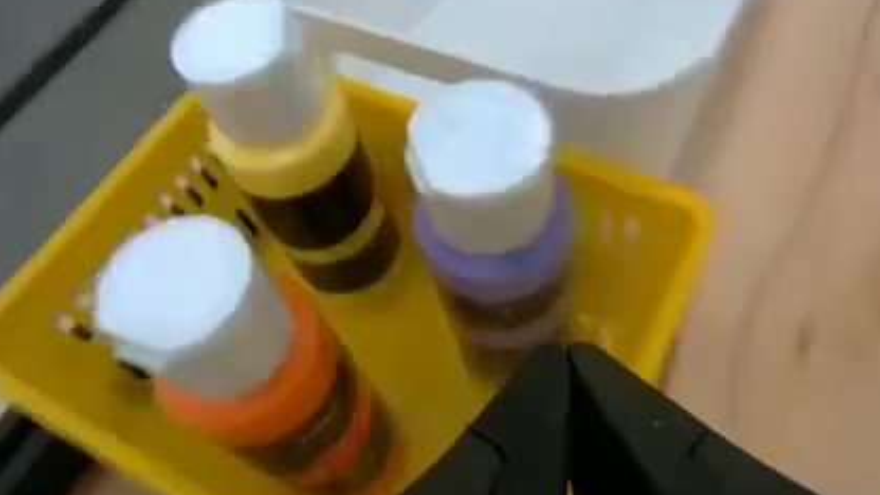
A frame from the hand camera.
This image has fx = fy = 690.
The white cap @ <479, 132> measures 25 millimetres across.
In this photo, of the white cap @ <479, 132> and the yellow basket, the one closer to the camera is the white cap.
